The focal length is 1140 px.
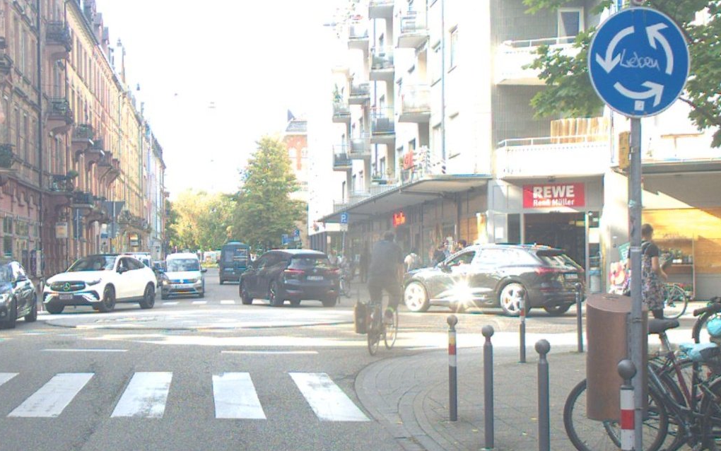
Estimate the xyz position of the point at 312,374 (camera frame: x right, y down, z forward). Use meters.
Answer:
(-0.61, 1.82, 14.55)

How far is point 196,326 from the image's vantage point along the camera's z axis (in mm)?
22635

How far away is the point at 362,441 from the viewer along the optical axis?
9.57 metres

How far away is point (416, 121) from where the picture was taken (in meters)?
44.7

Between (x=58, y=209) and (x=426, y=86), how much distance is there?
20.6 meters

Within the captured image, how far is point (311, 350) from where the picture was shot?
1801 centimetres

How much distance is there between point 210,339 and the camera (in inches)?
785

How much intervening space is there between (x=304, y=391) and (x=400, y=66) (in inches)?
1472

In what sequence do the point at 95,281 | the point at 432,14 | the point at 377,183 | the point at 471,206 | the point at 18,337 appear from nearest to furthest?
the point at 18,337 → the point at 95,281 → the point at 471,206 → the point at 432,14 → the point at 377,183

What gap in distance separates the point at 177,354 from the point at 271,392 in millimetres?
4487

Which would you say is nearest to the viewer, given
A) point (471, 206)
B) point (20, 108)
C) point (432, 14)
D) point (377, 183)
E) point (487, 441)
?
point (487, 441)

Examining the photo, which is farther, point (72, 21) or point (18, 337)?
point (72, 21)

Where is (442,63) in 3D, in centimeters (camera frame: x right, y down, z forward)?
(279, -531, 3987)

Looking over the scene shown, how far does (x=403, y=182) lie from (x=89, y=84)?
37538 mm

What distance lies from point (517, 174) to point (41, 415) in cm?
2528

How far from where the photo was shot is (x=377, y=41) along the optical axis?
55.9m

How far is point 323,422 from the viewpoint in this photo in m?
10.7

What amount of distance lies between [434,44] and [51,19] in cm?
2240

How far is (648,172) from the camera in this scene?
104 feet

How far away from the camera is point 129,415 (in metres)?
10.8

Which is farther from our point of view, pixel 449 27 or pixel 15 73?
pixel 15 73

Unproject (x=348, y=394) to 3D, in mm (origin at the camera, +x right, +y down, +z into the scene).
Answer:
(-134, 1795, 12756)

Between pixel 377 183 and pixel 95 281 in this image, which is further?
pixel 377 183
